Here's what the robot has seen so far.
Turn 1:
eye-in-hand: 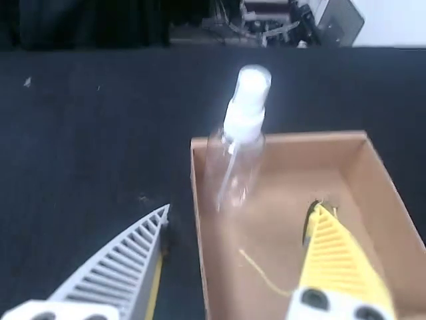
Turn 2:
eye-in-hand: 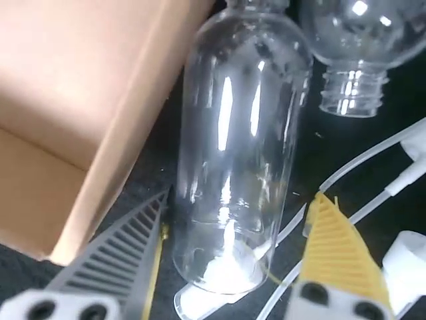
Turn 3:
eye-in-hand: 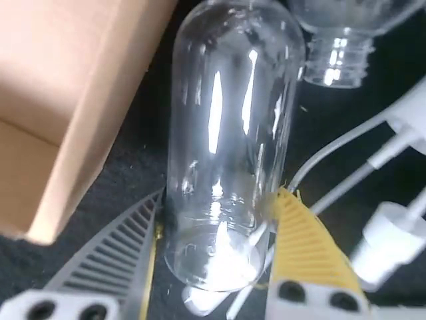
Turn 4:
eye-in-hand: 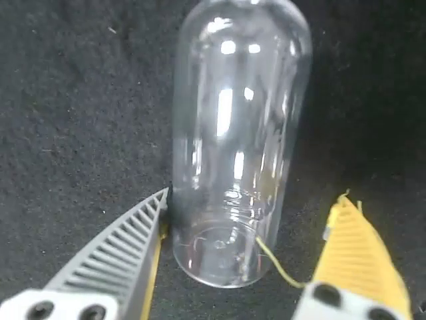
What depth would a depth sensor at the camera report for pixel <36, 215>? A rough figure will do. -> 17 centimeters
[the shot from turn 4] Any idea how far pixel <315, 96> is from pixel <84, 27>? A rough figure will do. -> 10 centimeters
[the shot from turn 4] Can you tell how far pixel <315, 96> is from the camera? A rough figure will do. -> 12 centimeters
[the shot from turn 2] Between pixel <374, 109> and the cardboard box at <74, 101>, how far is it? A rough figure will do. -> 12 centimeters
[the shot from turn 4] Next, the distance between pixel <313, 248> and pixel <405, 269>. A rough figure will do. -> 4 centimeters
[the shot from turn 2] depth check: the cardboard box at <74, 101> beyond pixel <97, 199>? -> Yep
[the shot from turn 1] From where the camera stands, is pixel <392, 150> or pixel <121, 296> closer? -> Pixel <121, 296>
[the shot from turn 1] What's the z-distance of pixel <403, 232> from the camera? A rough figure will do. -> 23 centimeters
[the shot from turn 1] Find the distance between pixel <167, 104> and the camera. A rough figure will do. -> 32 centimeters
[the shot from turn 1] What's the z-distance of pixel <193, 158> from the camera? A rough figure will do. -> 25 centimeters
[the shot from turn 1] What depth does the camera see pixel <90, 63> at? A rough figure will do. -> 35 centimeters
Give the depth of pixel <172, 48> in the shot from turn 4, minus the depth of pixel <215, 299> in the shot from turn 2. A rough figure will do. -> -3 centimeters
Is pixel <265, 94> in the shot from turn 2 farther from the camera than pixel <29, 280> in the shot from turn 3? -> Nope
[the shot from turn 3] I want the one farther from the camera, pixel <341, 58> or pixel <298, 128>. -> Pixel <298, 128>
